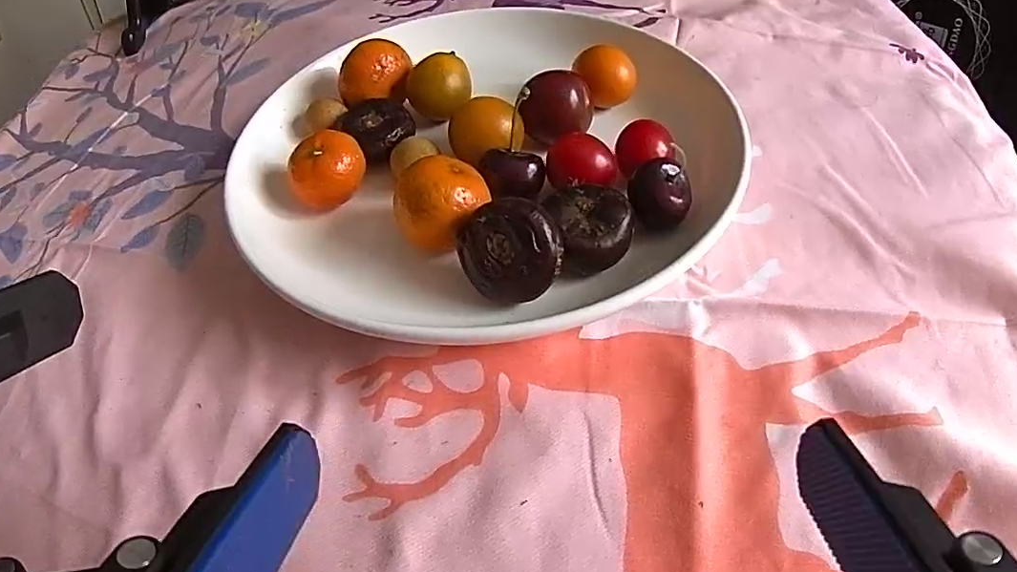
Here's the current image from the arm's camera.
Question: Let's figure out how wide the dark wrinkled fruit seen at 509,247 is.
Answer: 38 mm

